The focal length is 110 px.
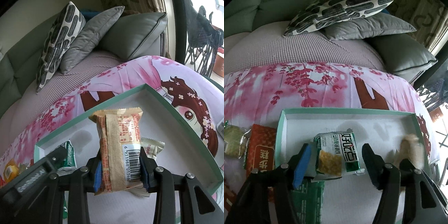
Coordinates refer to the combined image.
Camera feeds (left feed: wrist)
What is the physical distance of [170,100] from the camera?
195mm

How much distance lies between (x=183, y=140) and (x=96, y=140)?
154 millimetres

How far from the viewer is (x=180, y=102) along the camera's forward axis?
0.606 ft

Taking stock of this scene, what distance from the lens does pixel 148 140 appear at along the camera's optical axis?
14.6 cm

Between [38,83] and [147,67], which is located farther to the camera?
[38,83]

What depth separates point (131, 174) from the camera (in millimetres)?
81

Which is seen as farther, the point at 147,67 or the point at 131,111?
the point at 147,67

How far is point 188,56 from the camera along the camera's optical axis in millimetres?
790

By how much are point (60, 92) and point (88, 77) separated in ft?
0.38

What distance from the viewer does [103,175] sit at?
0.271 feet

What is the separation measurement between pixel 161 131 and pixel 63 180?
161 mm

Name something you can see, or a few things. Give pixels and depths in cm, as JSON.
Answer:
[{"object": "tray", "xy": [178, 119], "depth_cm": 14.9}]

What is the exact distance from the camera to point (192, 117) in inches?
6.19

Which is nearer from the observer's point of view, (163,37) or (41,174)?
(41,174)

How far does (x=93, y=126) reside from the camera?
21.2cm

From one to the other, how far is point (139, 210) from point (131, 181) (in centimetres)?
8.2

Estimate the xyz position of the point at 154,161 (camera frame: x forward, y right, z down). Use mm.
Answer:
(82, 38, 44)

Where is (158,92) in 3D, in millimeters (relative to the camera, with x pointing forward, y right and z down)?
(217, 104, -45)
